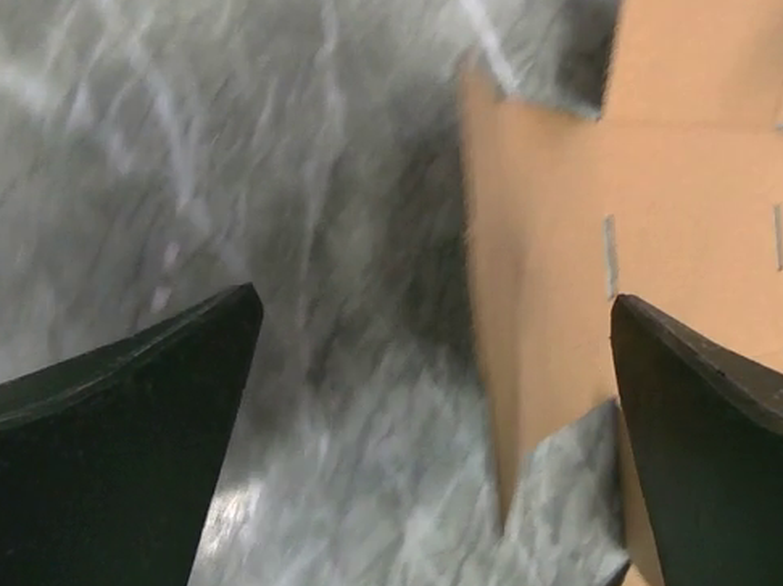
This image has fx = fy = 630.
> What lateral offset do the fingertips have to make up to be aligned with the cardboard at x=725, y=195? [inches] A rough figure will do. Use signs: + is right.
5
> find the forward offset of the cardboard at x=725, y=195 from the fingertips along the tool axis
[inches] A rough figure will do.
4
